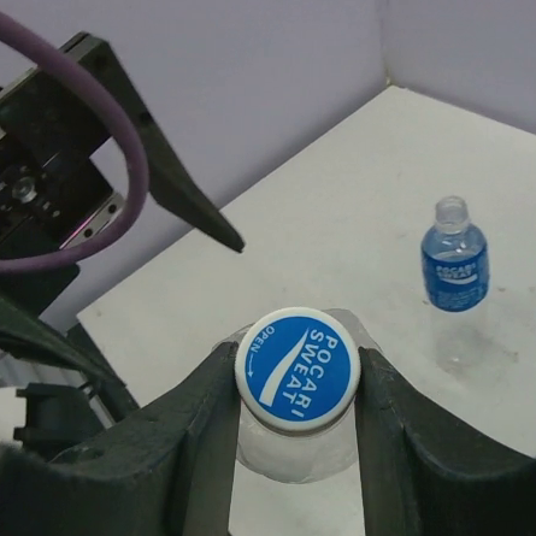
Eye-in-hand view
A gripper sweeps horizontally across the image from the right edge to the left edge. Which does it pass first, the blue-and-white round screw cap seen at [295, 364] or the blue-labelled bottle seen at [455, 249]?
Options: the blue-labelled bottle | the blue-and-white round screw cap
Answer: the blue-labelled bottle
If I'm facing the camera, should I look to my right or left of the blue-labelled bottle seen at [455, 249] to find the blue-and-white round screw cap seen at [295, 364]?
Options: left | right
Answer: right
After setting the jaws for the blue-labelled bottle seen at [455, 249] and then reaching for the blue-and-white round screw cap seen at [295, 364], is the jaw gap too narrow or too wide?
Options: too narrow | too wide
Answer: too wide
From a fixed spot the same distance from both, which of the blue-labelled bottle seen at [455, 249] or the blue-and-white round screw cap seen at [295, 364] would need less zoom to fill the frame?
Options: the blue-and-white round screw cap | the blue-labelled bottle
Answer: the blue-labelled bottle
